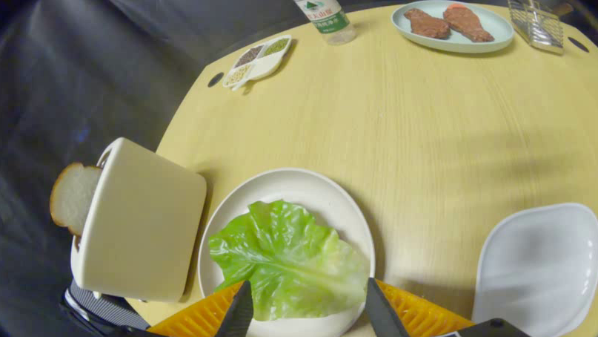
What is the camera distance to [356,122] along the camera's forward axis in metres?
0.286

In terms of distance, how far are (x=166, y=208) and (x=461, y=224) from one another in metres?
0.339

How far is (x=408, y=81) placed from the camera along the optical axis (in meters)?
0.279

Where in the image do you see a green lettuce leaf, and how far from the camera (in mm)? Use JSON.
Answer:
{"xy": [290, 262], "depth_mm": 214}

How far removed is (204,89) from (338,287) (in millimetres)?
650

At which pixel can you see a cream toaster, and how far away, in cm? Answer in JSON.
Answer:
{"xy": [141, 228], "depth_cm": 24.9}

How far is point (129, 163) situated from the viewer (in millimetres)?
245

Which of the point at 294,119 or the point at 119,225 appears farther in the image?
the point at 294,119

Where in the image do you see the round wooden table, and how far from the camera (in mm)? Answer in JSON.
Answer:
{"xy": [423, 132], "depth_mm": 235}

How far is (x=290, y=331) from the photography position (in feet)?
0.615

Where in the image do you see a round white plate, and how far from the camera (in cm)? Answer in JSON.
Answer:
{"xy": [305, 185], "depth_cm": 25.3}

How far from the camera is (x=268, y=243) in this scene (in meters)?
0.230

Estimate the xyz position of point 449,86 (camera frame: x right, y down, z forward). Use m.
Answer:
(0.183, -0.123, 0.245)

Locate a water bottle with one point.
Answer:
[319, 1]

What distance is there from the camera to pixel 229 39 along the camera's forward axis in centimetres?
71.6

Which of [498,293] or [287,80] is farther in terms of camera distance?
[287,80]

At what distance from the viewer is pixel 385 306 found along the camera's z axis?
0.318ft

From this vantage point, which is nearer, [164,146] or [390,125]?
[390,125]

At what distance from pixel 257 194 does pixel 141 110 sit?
2.338 feet

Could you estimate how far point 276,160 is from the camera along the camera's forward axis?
0.320 metres

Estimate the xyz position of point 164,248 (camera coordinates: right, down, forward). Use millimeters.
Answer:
(-182, 117, 275)

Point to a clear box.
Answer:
[539, 20]

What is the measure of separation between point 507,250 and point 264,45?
62.4 centimetres
